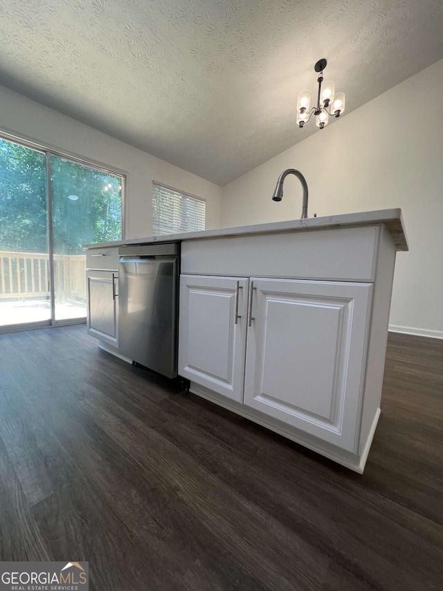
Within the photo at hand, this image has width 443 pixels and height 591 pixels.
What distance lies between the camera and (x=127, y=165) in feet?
10.5

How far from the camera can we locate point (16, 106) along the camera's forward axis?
7.53 ft

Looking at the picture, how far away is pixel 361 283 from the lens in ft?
2.42

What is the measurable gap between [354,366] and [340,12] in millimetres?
2928

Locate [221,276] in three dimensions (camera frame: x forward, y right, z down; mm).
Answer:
(1094, -2, -87)

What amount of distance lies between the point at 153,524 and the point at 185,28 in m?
3.07

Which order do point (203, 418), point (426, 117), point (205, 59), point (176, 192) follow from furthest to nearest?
point (176, 192), point (426, 117), point (205, 59), point (203, 418)

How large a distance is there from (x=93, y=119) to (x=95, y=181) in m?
0.66

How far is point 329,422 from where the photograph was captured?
828 millimetres

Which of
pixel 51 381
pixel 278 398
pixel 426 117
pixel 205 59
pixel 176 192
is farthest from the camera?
pixel 176 192

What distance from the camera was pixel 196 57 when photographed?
2.14 m

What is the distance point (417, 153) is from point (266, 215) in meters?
2.08

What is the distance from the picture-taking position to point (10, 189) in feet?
7.86

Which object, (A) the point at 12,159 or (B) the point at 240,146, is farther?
(B) the point at 240,146

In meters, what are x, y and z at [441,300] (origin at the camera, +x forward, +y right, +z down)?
(2.85, 2.68, 0.06)

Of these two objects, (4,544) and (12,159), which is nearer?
(4,544)

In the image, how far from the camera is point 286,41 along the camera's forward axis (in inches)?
82.8

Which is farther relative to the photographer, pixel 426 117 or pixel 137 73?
pixel 426 117

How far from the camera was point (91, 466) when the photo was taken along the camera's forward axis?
83 cm

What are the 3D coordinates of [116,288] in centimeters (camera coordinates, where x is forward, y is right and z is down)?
(171, -77, -5)

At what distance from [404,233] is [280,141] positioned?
137 inches

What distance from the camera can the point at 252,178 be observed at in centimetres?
427

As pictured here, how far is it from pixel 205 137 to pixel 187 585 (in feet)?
12.9
